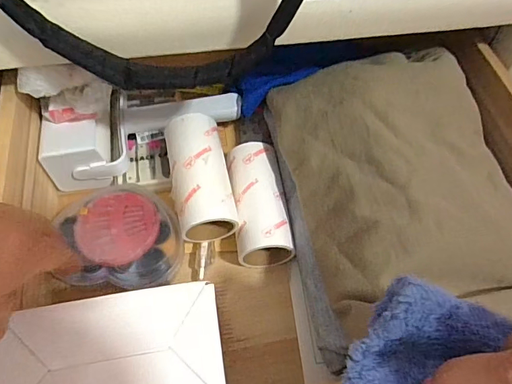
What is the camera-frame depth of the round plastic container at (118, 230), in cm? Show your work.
Opposite edges: (56, 226), (179, 226)
True size parallel to the image plane ~ 9.9 cm
Size in the image = 179 - 56 = 123 px
Focal length ~ 420 px
Depth = focal length * true size / size in the image = 420 * 9.9 / 123 = 33.8 cm
